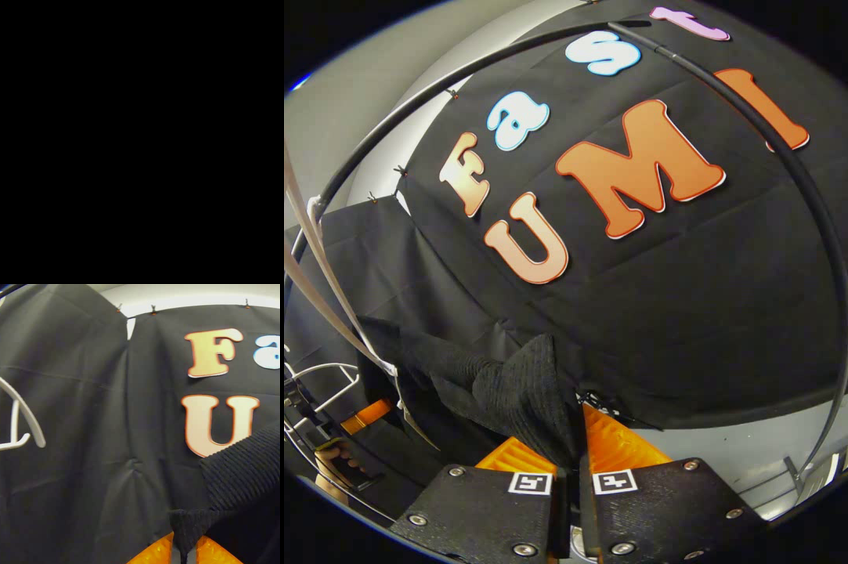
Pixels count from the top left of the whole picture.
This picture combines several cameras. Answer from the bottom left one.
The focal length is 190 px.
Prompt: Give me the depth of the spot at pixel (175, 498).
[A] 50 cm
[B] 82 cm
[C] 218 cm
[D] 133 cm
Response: [B] 82 cm

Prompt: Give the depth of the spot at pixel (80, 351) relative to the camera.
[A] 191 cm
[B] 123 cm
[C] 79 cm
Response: [C] 79 cm

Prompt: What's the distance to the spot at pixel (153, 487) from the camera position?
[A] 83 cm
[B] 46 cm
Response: [A] 83 cm

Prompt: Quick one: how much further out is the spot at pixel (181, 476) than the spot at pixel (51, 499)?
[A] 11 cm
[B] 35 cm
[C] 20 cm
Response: [C] 20 cm

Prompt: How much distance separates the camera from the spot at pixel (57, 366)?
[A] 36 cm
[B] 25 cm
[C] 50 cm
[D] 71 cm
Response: [D] 71 cm

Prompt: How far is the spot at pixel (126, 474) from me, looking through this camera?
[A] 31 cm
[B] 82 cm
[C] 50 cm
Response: [B] 82 cm

